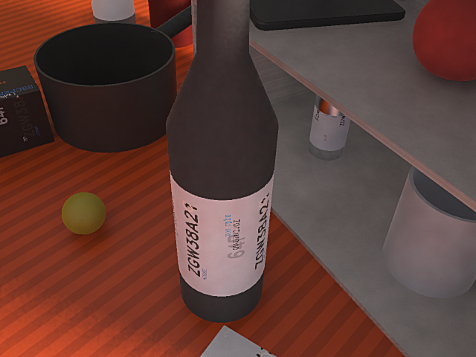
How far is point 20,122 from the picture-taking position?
0.562 metres

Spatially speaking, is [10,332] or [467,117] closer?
[467,117]

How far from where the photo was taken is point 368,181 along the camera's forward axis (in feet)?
1.810

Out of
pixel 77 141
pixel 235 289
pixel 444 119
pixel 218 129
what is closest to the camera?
pixel 218 129

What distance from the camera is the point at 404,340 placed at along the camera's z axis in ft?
1.316

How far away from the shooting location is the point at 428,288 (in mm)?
428

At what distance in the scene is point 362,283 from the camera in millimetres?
443

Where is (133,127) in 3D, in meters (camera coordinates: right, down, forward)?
(-0.126, -0.062, 0.573)

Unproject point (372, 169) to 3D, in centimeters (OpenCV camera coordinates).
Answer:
(16.1, -1.1, 56.8)

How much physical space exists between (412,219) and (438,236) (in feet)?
0.082

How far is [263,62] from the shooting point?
61.5cm

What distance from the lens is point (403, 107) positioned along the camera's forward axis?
35.8 cm

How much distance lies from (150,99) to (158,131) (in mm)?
52

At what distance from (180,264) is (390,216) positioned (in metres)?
0.243

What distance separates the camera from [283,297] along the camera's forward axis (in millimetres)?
437

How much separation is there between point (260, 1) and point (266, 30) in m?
0.054
